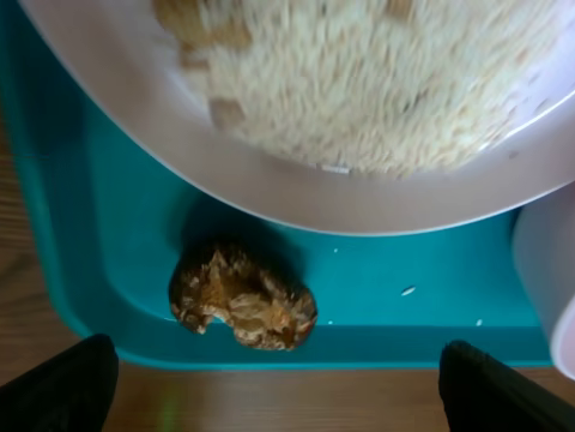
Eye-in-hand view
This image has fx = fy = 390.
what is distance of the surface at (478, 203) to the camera Roughly 0.133 m.
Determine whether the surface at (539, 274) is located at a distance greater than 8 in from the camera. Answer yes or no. no
